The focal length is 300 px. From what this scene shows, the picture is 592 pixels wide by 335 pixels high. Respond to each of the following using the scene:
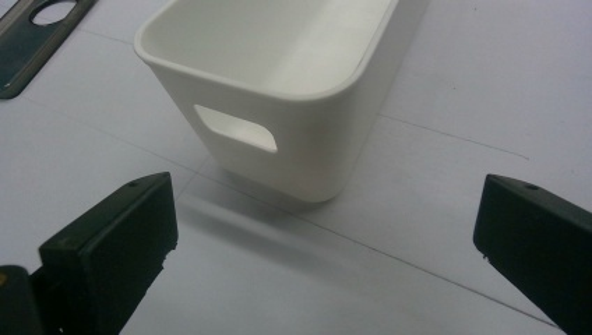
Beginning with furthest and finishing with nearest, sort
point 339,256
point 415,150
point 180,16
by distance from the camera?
point 415,150 > point 339,256 > point 180,16

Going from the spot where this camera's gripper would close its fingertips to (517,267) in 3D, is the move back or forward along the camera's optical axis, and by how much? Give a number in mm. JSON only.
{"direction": "back", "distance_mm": 34}

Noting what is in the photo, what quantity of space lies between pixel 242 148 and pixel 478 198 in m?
0.140

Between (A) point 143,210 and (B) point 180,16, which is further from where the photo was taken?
(B) point 180,16

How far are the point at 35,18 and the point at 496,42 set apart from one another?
1.510 feet

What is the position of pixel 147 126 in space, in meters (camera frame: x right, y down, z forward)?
(-0.114, -0.031, 0.232)

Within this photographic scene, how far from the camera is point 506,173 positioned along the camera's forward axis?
18.6 cm

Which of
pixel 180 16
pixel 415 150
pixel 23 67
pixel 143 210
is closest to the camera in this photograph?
pixel 143 210

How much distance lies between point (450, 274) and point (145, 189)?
15.3 centimetres

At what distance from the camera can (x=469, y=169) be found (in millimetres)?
189

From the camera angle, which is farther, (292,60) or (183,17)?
(292,60)

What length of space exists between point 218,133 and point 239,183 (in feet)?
0.183

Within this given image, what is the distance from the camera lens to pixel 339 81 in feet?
0.768

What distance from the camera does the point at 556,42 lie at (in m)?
0.239

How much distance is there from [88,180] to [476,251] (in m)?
0.249

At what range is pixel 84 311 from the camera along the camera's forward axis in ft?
0.187

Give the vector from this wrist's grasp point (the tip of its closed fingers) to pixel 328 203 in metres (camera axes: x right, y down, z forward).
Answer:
(0.011, 0.015, 0.073)

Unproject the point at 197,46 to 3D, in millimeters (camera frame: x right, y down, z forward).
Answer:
(-52, -64, 160)

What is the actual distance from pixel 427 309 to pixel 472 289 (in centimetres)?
2.6

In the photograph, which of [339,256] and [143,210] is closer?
[143,210]

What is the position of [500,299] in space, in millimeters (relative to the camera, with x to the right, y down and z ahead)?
(103, 66, 151)

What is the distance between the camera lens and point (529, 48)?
9.40 inches

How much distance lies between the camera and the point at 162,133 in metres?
0.227

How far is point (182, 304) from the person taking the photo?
0.532 ft

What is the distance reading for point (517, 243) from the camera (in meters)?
0.078

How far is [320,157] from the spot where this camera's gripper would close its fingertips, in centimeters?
2.1

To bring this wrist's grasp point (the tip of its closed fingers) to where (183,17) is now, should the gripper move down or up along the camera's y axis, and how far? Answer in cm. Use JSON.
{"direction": "up", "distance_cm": 7.9}
